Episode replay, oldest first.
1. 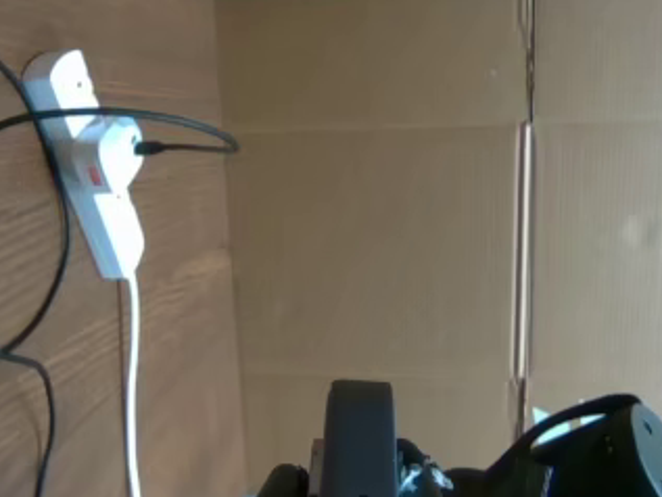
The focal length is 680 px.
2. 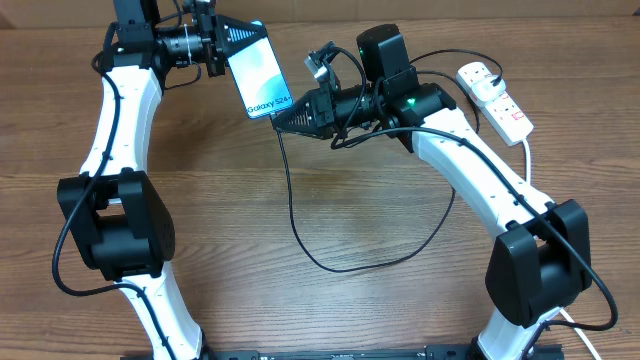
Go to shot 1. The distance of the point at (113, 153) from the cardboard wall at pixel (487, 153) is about 59.7 centimeters.
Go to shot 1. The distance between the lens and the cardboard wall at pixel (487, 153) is 98.2 centimeters.
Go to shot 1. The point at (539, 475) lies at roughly 26.3 centimeters from the camera.
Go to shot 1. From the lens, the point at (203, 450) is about 91.2 centimeters away.
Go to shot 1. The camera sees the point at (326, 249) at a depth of 104.5 centimeters.
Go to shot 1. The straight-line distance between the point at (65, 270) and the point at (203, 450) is 43.3 centimeters.
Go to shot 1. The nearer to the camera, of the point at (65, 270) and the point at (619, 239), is the point at (65, 270).
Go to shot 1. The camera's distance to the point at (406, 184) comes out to 100.9 centimeters.
